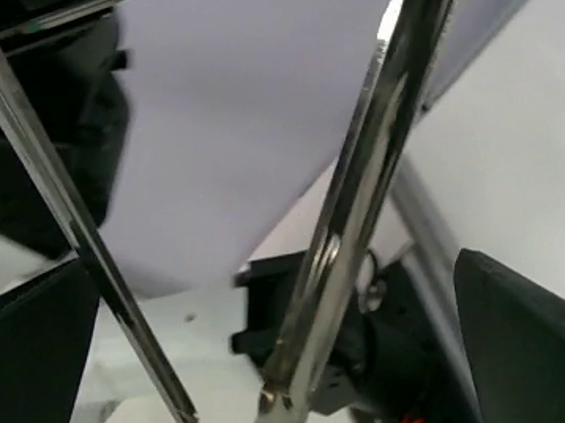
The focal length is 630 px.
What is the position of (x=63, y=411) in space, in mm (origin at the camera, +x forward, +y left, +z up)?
(130, 45, -41)

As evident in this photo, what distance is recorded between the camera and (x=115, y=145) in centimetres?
28.8

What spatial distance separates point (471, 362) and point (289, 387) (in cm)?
4.4

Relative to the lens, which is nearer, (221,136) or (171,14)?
(171,14)

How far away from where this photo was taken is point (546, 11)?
496 millimetres

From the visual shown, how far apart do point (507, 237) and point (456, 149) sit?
0.11m

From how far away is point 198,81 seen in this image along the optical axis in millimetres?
602

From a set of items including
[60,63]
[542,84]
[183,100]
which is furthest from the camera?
[183,100]

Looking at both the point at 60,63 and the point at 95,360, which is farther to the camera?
the point at 95,360

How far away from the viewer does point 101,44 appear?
0.24 metres

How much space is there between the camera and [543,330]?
9.7 cm

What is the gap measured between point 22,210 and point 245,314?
0.531ft

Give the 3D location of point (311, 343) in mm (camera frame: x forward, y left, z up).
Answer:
(148, -7, -31)

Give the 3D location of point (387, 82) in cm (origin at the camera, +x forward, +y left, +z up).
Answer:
(12.0, -2.0, 2.5)

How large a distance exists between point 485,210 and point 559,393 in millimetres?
389

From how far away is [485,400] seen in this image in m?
0.13

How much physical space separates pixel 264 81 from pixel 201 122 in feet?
0.25

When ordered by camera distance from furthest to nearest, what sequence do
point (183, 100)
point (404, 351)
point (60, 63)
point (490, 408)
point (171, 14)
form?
point (183, 100) → point (171, 14) → point (404, 351) → point (60, 63) → point (490, 408)

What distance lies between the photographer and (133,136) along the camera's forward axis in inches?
24.87

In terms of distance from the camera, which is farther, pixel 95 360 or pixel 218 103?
pixel 218 103

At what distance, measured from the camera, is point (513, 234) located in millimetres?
431

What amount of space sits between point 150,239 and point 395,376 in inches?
15.06

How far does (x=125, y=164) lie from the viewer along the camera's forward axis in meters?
0.65
